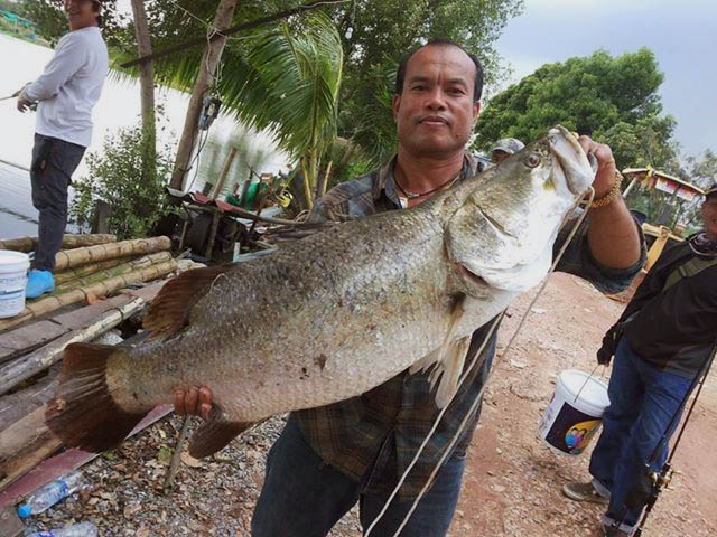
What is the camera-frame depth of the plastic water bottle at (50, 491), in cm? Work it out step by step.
Opposite edges: (18, 515), (82, 473)
Physical span across the line of sight ≈ 41.2 cm
Apparent span = √((82 - 18)² + (515 - 473)²) = 77 px
Focal length ≈ 510 px
Depth = focal length · physical span / apparent span = 510 · 41.2 / 77 = 272.9 cm
